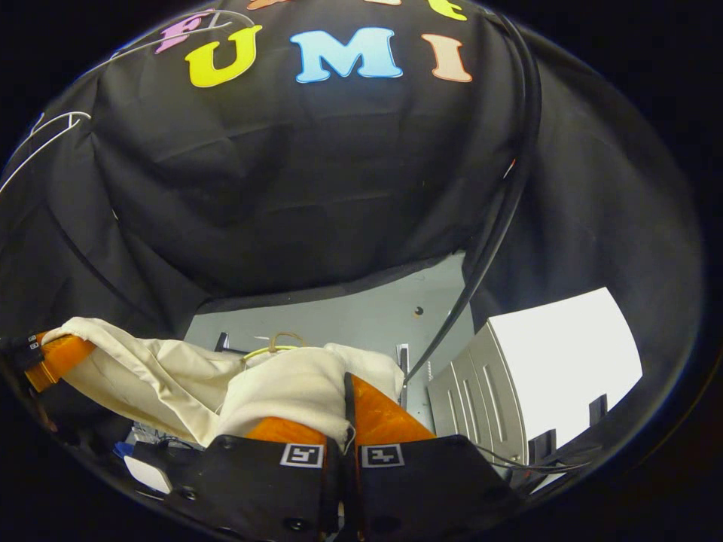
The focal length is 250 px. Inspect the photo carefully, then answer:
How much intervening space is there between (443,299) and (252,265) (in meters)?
1.004

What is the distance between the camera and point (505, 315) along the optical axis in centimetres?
41.7

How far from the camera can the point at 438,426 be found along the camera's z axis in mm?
652

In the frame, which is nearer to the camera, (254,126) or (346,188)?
(254,126)

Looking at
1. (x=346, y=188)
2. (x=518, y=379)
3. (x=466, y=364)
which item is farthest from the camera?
(x=346, y=188)

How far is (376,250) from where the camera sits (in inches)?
44.90

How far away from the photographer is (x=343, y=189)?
83.3cm

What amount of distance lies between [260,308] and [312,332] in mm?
332

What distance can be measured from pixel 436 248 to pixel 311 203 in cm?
71.8

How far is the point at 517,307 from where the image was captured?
3.002 ft

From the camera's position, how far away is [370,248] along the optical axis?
1119 millimetres

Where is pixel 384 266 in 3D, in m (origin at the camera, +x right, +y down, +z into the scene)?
(0.121, -0.029, 1.258)

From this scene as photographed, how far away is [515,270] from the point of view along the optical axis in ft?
2.986

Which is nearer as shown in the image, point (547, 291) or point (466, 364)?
point (466, 364)

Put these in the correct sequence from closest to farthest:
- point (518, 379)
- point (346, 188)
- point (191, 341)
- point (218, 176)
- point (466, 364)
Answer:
point (518, 379), point (466, 364), point (218, 176), point (346, 188), point (191, 341)

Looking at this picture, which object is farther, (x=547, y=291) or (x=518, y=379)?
(x=547, y=291)

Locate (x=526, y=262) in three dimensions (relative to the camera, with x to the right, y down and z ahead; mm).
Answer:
(681, -44, 825)

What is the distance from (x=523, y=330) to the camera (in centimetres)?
38.4

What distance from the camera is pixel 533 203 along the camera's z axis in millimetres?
692

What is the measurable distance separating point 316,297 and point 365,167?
79.7 centimetres

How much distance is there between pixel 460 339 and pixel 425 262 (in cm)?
52.9

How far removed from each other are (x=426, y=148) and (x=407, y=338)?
0.945 m

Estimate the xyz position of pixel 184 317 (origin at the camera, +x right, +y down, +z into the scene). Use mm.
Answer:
(-963, 285, 1033)
